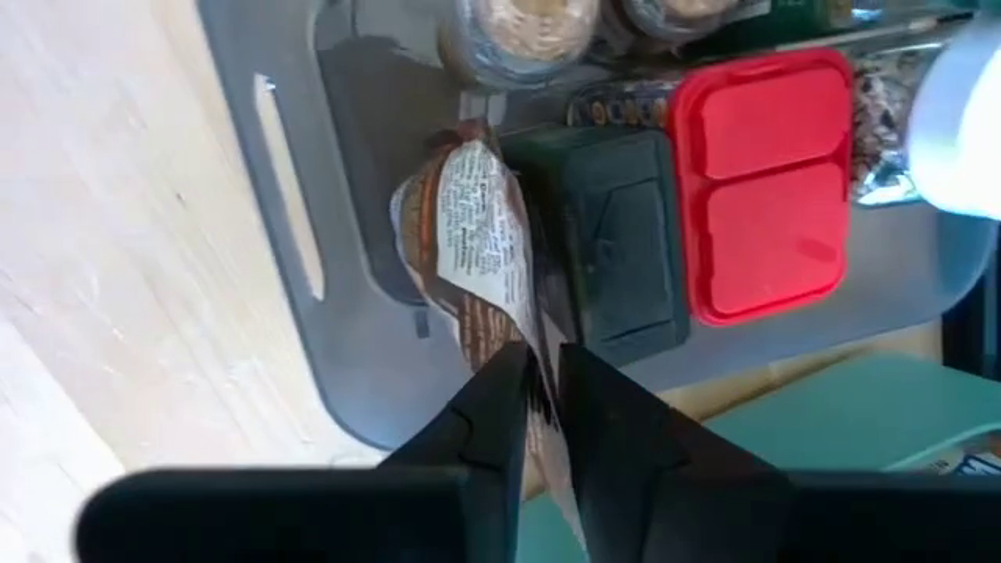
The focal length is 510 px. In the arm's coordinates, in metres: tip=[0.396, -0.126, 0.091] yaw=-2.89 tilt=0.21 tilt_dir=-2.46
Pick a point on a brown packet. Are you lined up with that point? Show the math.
Brown packet: pixel (470, 235)
Going straight down, the gripper lands at: (477, 257)
Error right in the image ≈ -0.014 m
Error up in the image ≈ 0.025 m
Image right, in the arm's axes = (cos(yaw), sin(yaw)) = (cos(-2.89), sin(-2.89)) = (-0.969, -0.249)
Image up, in the arm's axes = (-sin(yaw), cos(yaw)) = (0.249, -0.969)
Move = error right * image right + error up * image up = -0.014 * (-0.969, -0.249) + 0.025 * (0.249, -0.969) = (0.020, -0.021) m
Goal = tip + move = (0.396, -0.126) + (0.020, -0.021) = (0.416, -0.147) m
Distance to move = sqrt(0.020^2 + (-0.021)^2) = 0.029 m
Lined up (within 0.02 m)? 0.029 >= 0.02, so no
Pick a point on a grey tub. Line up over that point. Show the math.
Grey tub: pixel (297, 219)
Going straight down, the gripper lands at: (477, 257)
Error right in the image ≈ -0.067 m
Error up in the image ≈ 0.017 m
Image right, in the arm's axes = (cos(yaw), sin(yaw)) = (cos(-2.89), sin(-2.89)) = (-0.969, -0.249)
Image up, in the arm's axes = (-sin(yaw), cos(yaw)) = (0.249, -0.969)
Move = error right * image right + error up * image up = -0.067 * (-0.969, -0.249) + 0.017 * (0.249, -0.969) = (0.069, 0.000) m
Goal = tip + move = (0.396, -0.126) + (0.069, 0.000) = (0.465, -0.126) m
Distance to move = sqrt(0.069^2 + 0.000^2) = 0.069 m
Lined up already (within 0.02 m)? 0.069 >= 0.02, so no
